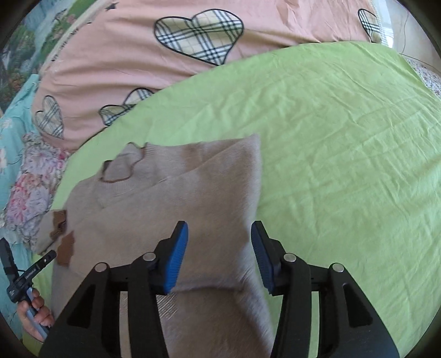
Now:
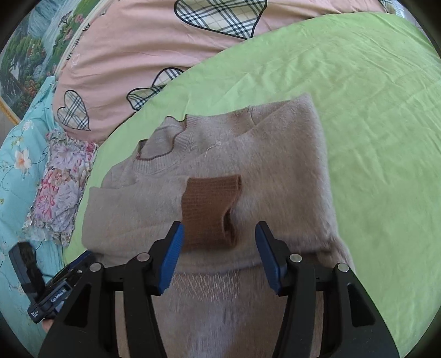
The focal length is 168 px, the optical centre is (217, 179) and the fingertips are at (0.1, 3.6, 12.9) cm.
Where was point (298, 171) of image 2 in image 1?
[229, 215]
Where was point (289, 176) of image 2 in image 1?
[222, 218]
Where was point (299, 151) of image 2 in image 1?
[233, 196]
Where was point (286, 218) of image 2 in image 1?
[211, 257]
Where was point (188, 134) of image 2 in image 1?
[144, 164]
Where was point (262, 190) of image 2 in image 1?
[198, 228]
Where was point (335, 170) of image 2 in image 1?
[266, 215]
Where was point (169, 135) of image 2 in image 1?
[128, 162]
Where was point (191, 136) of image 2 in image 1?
[146, 166]
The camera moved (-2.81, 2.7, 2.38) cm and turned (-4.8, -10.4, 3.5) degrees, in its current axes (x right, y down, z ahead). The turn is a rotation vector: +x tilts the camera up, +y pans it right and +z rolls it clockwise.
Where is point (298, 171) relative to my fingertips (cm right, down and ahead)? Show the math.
In image 1: (229, 215)
Lens distortion: too large to triangulate
Depth ≈ 12.8 cm
Right of the camera ≈ 6.7 cm
Down from the camera ≈ -0.6 cm
Offset = (right, down, depth) - fingertips = (6.7, -0.6, 12.8) - (0.1, 3.6, 12.9) = (6.6, -4.2, -0.1) cm
Between the fingers? no
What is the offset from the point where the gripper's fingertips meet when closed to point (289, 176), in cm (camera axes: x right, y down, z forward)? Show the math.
In image 1: (222, 218)
Lens distortion: too large to triangulate
Depth ≈ 13.3 cm
Right of the camera ≈ 6.1 cm
Down from the camera ≈ -0.2 cm
Offset = (right, down, depth) - fingertips = (6.1, -0.2, 13.3) - (0.1, 3.6, 12.9) = (6.0, -3.8, 0.4) cm
Between the fingers? no
